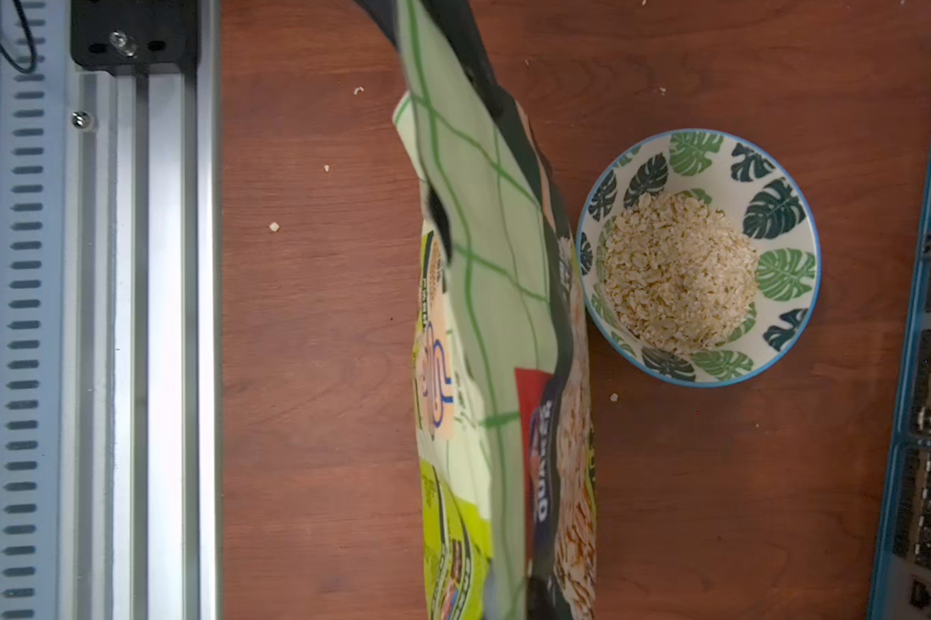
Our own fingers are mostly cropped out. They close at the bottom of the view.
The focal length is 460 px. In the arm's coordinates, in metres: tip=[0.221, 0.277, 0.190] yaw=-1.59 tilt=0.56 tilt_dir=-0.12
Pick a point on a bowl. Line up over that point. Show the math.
Bowl: pixel (777, 213)
Where the gripper would land: (526, 608)
Gap right in the picture ≈ 0.143 m
Gap up in the picture ≈ 0.133 m
Picture right, in the arm's axes = (cos(yaw), sin(yaw)) = (cos(-1.59), sin(-1.59)) = (-0.019, -1.000)
Picture up, in the arm's axes = (-sin(yaw), cos(yaw)) = (1.000, -0.019)
Move = gap right * picture right + gap up * picture up = 0.143 * (-0.019, -1.000) + 0.133 * (1.000, -0.019) = (0.130, -0.146) m
Target = tip + move = (0.221, 0.277) + (0.130, -0.146) = (0.351, 0.131) m
Distance to move = sqrt(0.130^2 + (-0.146)^2) = 0.195 m
Lined up before moving (within 0.02 m)? 0.195 >= 0.02, so no
